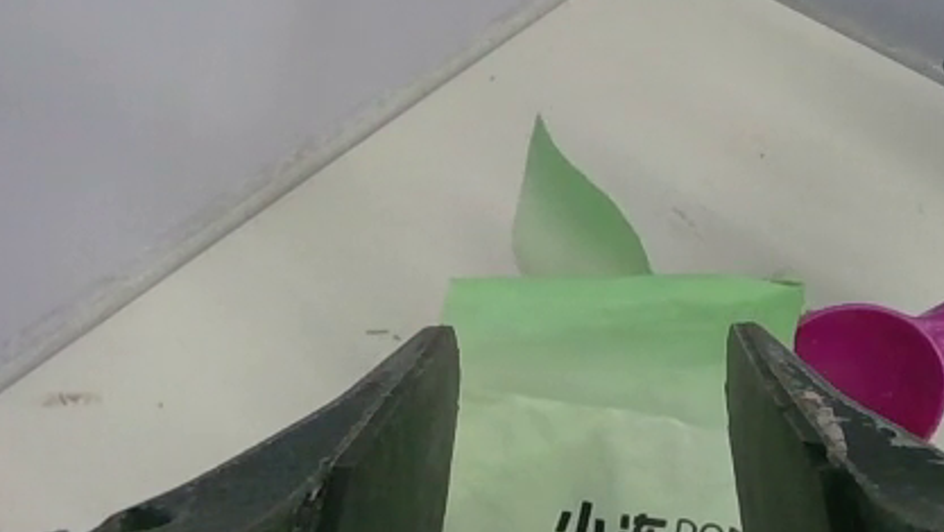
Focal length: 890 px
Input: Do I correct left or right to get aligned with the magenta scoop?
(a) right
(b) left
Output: a
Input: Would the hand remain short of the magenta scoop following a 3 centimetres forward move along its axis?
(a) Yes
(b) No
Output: a
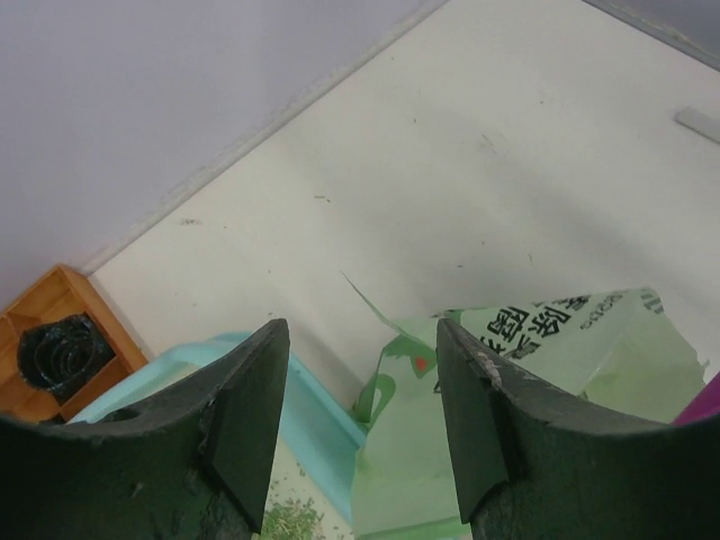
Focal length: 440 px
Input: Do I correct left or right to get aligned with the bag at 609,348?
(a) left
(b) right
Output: b
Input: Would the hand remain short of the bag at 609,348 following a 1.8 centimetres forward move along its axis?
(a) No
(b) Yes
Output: b
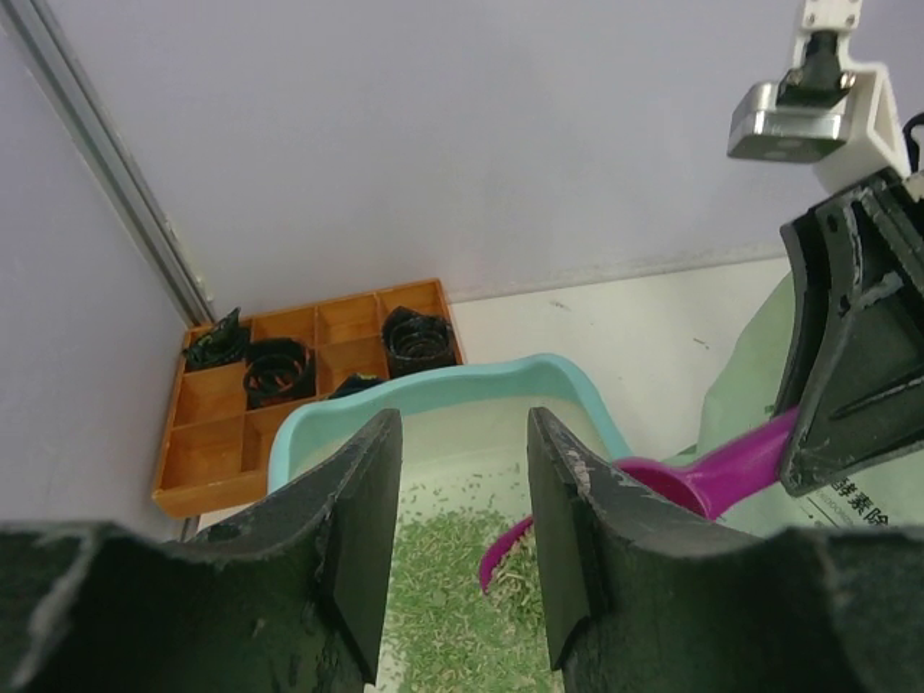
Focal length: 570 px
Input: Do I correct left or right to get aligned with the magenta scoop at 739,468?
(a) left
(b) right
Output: b
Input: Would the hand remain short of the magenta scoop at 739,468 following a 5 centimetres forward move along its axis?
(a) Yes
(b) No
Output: b
